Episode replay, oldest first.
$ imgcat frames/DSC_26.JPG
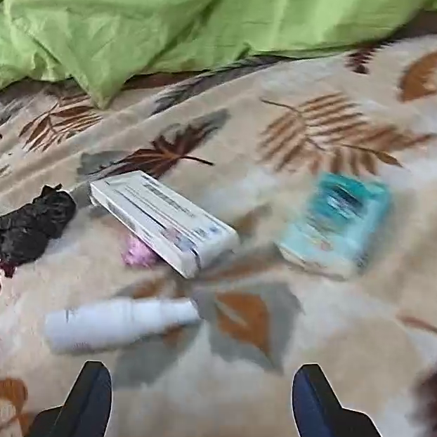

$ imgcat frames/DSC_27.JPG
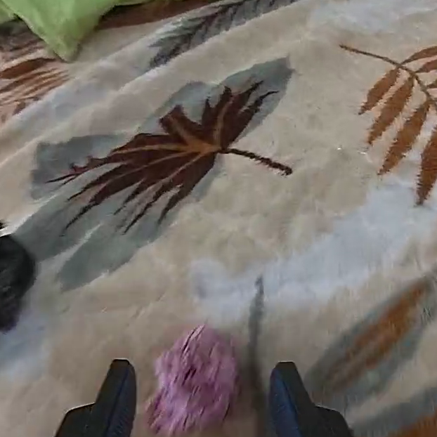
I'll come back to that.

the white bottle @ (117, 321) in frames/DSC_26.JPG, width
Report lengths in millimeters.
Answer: 32
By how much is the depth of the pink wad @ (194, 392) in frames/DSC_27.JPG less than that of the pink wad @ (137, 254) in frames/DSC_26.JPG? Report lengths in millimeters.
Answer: 169
